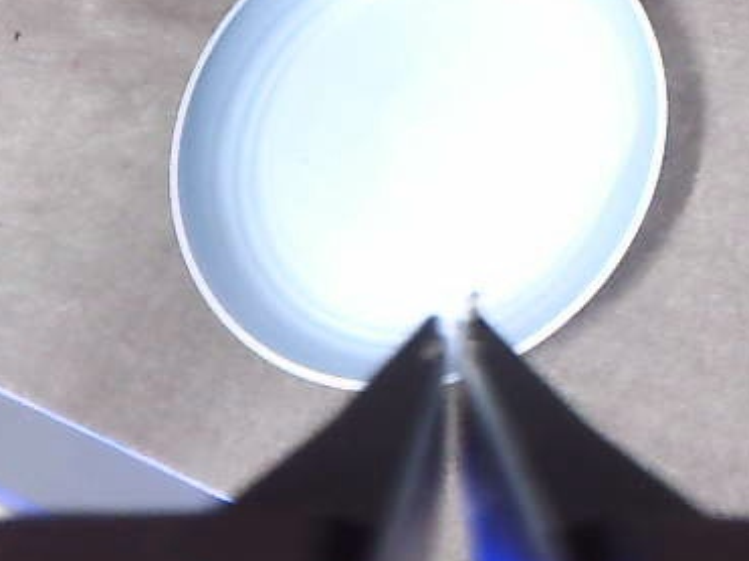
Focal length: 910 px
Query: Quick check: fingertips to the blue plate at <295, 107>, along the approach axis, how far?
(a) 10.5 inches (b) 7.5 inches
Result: a
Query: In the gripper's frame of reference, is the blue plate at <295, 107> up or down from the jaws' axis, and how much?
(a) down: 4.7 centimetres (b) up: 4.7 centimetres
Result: a
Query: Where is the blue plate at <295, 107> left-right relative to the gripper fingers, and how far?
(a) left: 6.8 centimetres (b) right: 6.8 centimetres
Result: a
